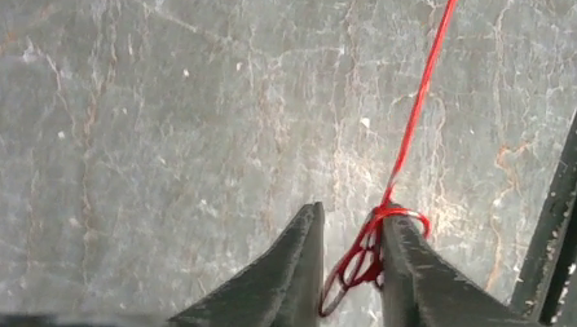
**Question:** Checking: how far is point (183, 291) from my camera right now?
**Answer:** 9.2 cm

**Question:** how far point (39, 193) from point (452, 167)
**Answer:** 21.0 cm

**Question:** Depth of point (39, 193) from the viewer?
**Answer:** 26.3 cm

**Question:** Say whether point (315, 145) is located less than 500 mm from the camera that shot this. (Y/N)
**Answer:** Y

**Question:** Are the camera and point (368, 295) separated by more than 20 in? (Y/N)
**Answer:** N

